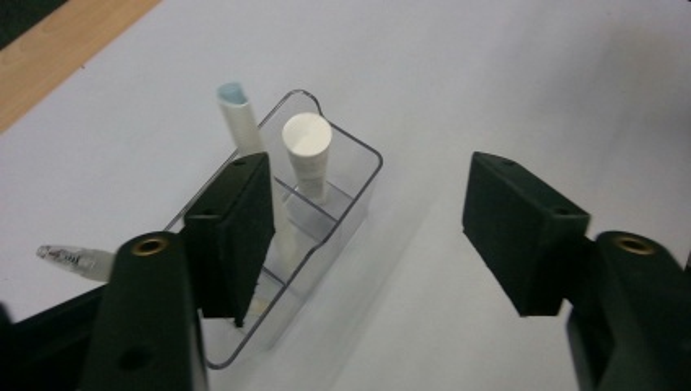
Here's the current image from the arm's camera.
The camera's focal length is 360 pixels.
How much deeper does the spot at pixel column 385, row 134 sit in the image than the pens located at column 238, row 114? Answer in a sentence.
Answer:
From the viewpoint, the spot at pixel column 385, row 134 is farther than the pens located at column 238, row 114 by approximately 14.5 centimeters.
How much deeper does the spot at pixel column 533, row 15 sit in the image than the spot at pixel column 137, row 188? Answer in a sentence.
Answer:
From the viewpoint, the spot at pixel column 533, row 15 is farther than the spot at pixel column 137, row 188 by approximately 6.7 centimeters.
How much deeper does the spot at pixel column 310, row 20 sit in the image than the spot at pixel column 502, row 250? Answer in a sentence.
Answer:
From the viewpoint, the spot at pixel column 310, row 20 is farther than the spot at pixel column 502, row 250 by approximately 25.2 centimeters.
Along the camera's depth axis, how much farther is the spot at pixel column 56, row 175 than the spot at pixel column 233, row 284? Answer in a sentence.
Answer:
In this image, the spot at pixel column 56, row 175 is behind the spot at pixel column 233, row 284 by roughly 20.4 centimeters.
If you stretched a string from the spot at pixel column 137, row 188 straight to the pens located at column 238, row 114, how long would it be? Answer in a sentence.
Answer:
The spot at pixel column 137, row 188 and the pens located at column 238, row 114 sit about 17.4 centimeters from each other.
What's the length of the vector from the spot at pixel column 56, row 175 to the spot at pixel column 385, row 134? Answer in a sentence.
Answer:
The 3D distance between the spot at pixel column 56, row 175 and the spot at pixel column 385, row 134 comes to 26.7 centimeters.
